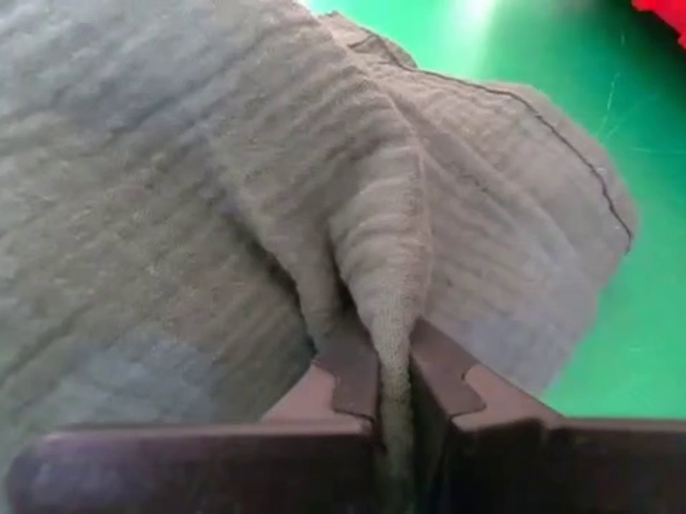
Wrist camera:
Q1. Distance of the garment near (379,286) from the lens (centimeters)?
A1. 9.3

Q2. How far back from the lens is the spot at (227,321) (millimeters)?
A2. 103

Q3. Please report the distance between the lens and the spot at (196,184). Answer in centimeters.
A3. 10.5

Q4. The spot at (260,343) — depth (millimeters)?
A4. 105

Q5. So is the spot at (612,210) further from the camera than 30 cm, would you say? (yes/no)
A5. No

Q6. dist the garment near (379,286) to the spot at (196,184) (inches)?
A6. 1.9

